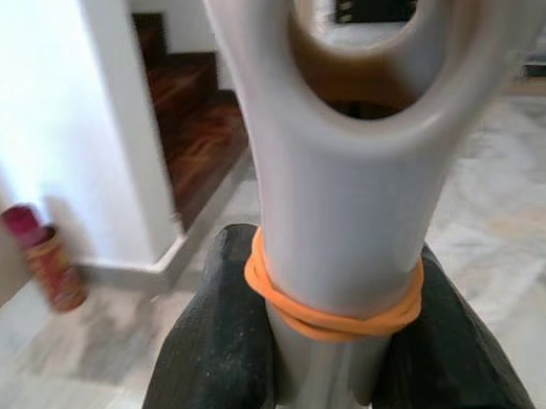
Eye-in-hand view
spatial distance pixel <284, 107> to pixel <387, 220> (centimetres) ... 2
pixel <387, 220> camera range (centimetres) ... 7
viewer distance to pixel <284, 107> (centimetres) ... 6
pixel <44, 38> depth estimate (centimetres) ... 86
pixel <44, 38> ↔ pixel <86, 356> distance (centimetres) ... 70
point-to-point distance pixel <139, 139>–pixel <144, 216> (centimetres) ... 18
pixel <139, 139> distance from lens (centimetres) ... 99
